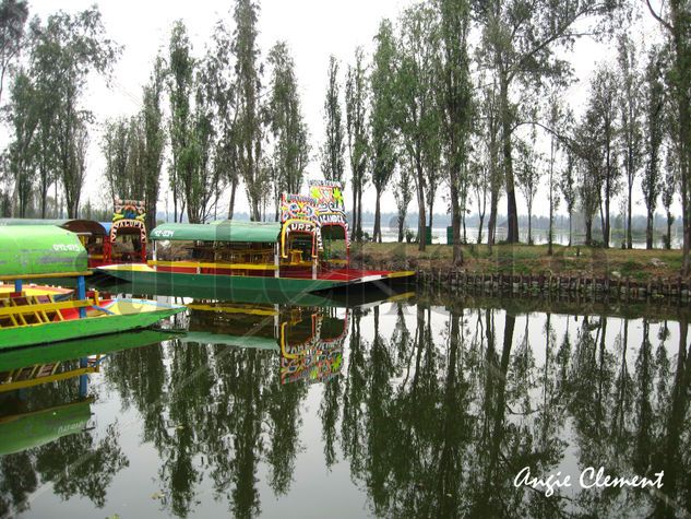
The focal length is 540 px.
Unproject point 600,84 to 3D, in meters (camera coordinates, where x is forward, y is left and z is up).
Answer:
(29.53, -13.92, 9.52)

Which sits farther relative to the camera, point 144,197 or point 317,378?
point 144,197

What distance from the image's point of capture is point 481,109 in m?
29.1

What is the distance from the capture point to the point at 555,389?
1061 centimetres

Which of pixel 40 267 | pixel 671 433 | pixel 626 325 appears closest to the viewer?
pixel 671 433

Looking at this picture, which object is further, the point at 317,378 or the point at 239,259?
the point at 239,259

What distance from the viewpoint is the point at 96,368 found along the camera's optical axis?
1184 cm

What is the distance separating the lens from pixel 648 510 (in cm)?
618

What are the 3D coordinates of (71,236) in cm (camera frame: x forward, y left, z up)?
(1442, 729, 61)

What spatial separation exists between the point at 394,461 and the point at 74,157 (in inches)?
1718

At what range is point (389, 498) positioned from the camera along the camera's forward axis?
650 centimetres

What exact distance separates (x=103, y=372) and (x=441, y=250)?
78.3ft

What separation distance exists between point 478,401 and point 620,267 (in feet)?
62.7

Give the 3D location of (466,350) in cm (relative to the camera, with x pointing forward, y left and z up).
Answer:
(1384, -309, -231)

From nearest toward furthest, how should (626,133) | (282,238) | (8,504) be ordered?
(8,504) < (282,238) < (626,133)

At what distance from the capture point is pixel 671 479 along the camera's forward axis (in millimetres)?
6883

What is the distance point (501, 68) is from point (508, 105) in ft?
6.49

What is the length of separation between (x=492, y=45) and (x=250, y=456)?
25.8 meters

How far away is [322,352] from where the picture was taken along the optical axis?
13.4 m

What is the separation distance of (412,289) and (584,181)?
14693 millimetres

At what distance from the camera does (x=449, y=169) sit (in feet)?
94.7

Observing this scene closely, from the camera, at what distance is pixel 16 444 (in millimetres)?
7895

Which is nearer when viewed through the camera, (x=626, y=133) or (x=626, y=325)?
(x=626, y=325)
